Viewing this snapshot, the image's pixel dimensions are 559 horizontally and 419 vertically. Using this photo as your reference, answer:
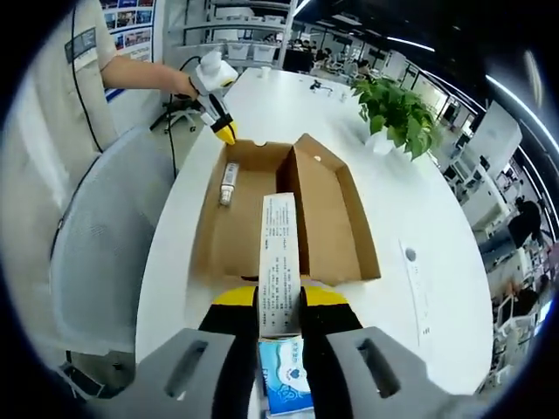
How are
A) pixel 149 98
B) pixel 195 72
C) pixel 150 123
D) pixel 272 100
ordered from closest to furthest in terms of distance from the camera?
pixel 195 72 < pixel 272 100 < pixel 149 98 < pixel 150 123

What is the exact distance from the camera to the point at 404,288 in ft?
1.04

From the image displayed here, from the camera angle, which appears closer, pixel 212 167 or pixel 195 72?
pixel 195 72

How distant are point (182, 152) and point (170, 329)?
1.74 metres

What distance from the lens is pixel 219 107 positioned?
329 mm

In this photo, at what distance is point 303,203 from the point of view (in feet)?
0.98

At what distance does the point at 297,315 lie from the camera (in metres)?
0.10

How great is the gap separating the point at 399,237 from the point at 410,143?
13.30 inches

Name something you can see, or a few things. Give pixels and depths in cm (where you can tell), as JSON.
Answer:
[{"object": "grey mesh chair", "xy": [96, 261]}, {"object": "white round table", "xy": [436, 244], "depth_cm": 41.2}, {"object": "blue-and-white soft packet", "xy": [283, 384]}, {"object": "open brown cardboard shoe box", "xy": [328, 223], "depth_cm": 32.6}]

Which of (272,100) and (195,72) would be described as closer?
(195,72)

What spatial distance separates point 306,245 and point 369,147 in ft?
1.90

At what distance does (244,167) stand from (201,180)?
0.359 ft

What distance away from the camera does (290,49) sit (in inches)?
75.35

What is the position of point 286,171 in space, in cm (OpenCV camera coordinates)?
(1.5, -7.9, 41.4)

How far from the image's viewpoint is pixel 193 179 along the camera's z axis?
40.5 cm

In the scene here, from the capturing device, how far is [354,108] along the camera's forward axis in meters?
0.96

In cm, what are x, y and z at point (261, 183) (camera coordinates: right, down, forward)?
(-4.4, -5.3, 42.9)

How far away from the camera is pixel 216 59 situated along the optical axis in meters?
0.24
